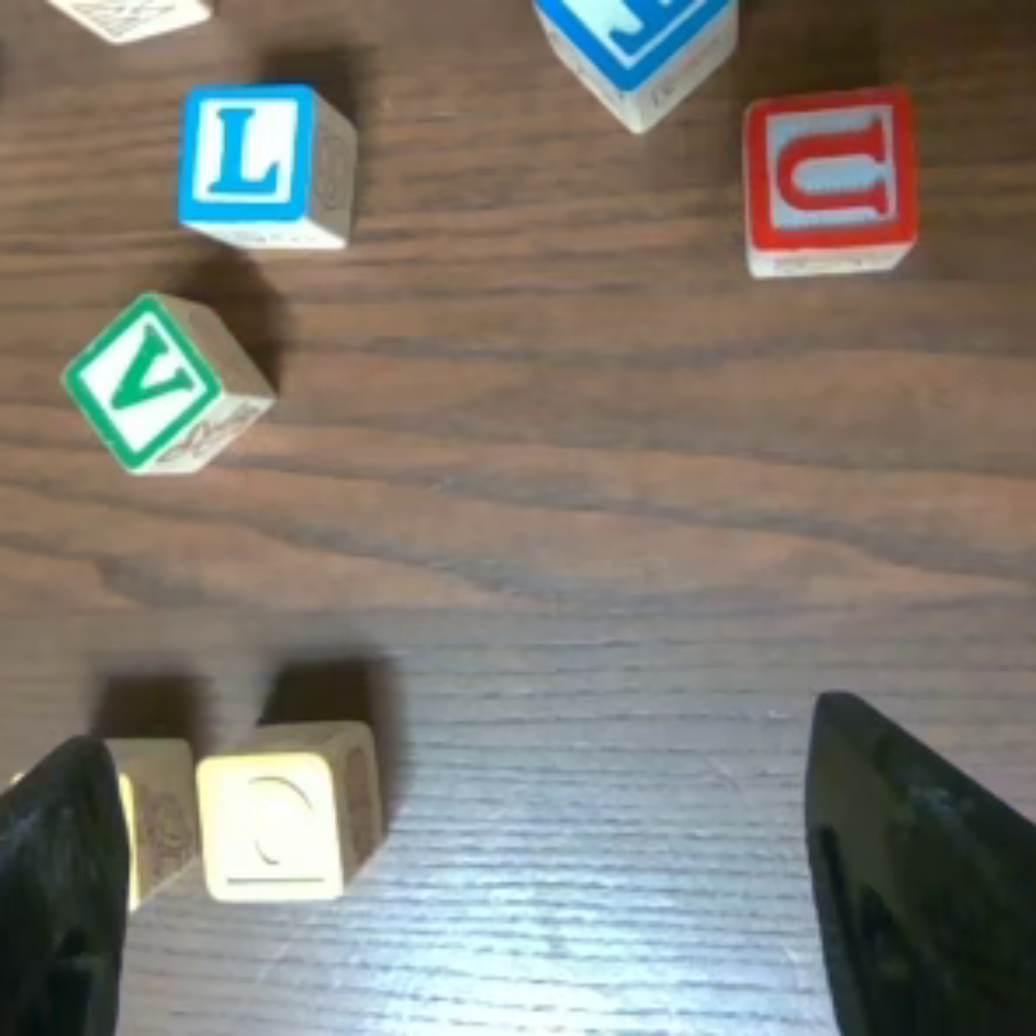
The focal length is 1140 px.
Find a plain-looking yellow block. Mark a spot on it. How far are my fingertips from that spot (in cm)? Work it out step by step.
Where the fingertips would meet: at (430, 817), depth ~ 9.5 cm
Plain-looking yellow block: at (292, 789), depth ~ 23.3 cm
Forward = object depth - fingertip depth = 23.3 - 9.5 = 13.8 cm
Right of the fingertips ~ -2.9 cm
Down from the fingertips ~ 4.5 cm
Total distance = sqrt(forward**2 + right**2 + down**2) = sqrt(13.8**2 + (-2.9)**2 + 4.5**2) = 14.8 cm
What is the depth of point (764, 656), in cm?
24.1
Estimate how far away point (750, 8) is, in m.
0.249
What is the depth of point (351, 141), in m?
0.265
